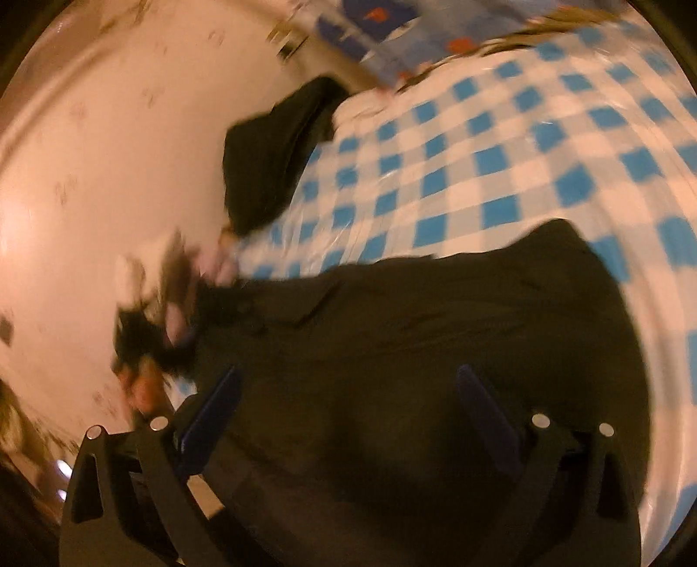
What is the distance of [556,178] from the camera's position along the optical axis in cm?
24.5

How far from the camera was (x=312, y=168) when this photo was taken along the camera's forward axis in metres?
0.67

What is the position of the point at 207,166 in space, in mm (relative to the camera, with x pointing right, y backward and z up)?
(-537, -821, 468)

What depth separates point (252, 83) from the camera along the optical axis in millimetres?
927

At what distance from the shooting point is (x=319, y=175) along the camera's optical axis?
25.55 inches

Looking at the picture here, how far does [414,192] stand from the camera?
465 millimetres

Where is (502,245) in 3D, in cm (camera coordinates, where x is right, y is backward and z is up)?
(18.5, -28.6, 5.6)

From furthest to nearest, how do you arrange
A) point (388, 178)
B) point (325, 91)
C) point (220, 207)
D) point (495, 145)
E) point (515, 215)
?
point (220, 207) > point (325, 91) > point (388, 178) > point (495, 145) > point (515, 215)

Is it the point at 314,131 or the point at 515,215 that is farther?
the point at 314,131

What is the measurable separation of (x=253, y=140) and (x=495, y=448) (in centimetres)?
96.6

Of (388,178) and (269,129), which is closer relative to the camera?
(388,178)

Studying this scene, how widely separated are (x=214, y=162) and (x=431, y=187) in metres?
0.84

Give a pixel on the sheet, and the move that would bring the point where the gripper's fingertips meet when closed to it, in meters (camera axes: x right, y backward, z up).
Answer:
[479,152], offset (0.216, -0.242, 0.271)

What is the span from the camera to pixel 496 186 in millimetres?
327

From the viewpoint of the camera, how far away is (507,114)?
0.33 m

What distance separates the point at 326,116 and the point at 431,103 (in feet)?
1.18

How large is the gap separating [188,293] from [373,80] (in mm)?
899

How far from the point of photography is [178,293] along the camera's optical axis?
536 millimetres
